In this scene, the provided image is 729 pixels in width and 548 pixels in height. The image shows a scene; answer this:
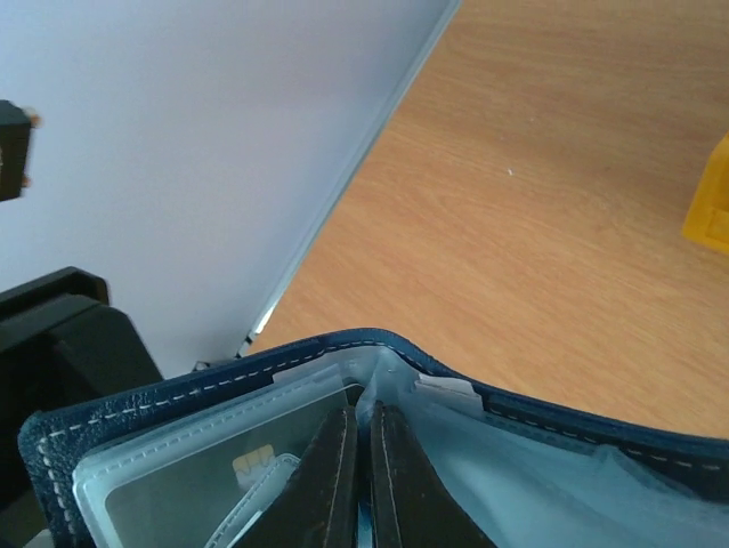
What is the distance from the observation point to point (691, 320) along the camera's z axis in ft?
1.09

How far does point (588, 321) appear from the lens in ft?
1.24

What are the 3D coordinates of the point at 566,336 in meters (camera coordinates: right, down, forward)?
(0.173, 0.053, 0.384)

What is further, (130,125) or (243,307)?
(243,307)

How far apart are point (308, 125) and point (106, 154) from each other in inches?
9.88

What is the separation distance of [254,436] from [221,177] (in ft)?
1.71

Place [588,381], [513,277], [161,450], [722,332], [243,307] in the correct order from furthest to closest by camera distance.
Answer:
1. [243,307]
2. [513,277]
3. [588,381]
4. [722,332]
5. [161,450]

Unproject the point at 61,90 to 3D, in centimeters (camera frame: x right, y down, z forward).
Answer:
(-29.3, -17.7, 42.4)

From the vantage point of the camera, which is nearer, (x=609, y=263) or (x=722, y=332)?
(x=722, y=332)

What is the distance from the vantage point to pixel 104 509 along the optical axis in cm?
8.0

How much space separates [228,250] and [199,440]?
21.98 inches

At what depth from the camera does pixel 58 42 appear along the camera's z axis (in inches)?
16.02

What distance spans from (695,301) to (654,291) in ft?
0.09

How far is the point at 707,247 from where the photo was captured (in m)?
0.34

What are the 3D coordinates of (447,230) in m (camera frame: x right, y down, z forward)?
(0.090, -0.048, 0.487)

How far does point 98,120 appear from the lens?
1.489 ft

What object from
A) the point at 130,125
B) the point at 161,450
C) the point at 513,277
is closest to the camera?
the point at 161,450

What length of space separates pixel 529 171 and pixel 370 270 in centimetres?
20.6

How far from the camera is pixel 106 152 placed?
47.3cm

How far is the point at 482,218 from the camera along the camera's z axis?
46.6 cm

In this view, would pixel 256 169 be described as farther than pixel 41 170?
Yes

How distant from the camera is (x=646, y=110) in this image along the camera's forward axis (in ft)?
1.31
